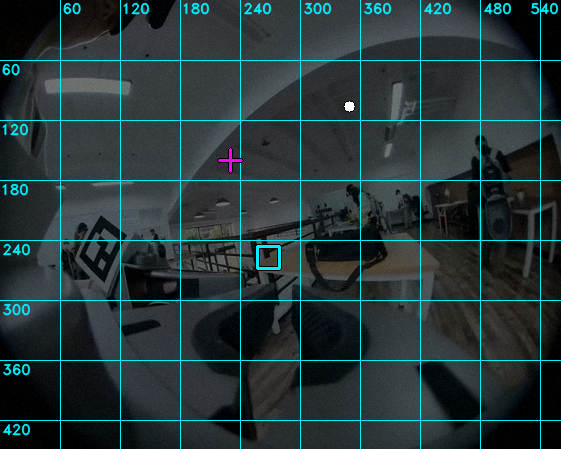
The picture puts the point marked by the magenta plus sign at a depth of 14.2 ft.
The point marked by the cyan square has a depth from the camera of 4.6 ft.
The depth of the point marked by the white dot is 7.8 ft.
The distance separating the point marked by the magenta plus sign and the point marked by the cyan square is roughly 13.9 ft.
